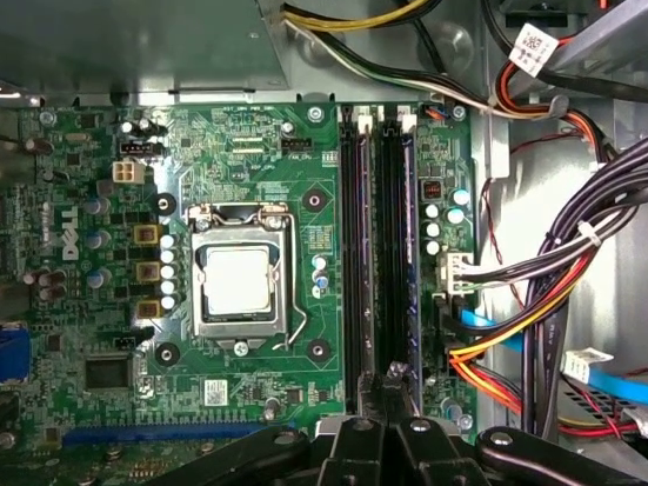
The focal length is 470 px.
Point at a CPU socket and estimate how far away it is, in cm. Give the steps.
Location: (239, 244)
Endpoints: (241, 205), (241, 339)
Apparent size = 339 - 205 = 134 px
Actual size ≈ 6.6 cm
Distance from the camera = focal length * actual size / apparent size = 470 * 6.6 / 134 = 23.1 cm
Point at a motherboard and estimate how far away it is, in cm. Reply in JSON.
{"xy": [199, 274], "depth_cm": 22.6}
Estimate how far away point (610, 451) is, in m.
0.174
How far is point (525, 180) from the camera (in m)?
0.255
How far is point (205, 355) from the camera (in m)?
0.232
